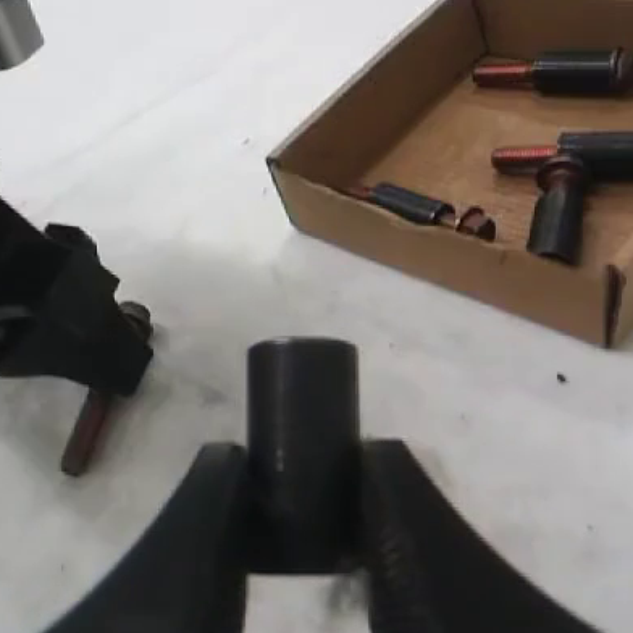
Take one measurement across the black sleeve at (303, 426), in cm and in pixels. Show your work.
Physical span ≈ 3.3 cm
Opposite edges: (303, 338), (303, 572)
Apparent span = 572 - 338 = 234 px
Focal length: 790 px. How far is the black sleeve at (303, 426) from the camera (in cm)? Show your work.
Distance from the camera = focal length × physical span / apparent span = 790 × 3.3 / 234 = 11.1 cm
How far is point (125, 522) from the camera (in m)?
0.272
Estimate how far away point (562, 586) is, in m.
0.219
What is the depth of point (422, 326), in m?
0.297
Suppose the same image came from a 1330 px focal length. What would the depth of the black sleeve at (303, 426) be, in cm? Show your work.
Distance from the camera = focal length × physical span / apparent span = 1330 × 3.3 / 234 = 18.8 cm
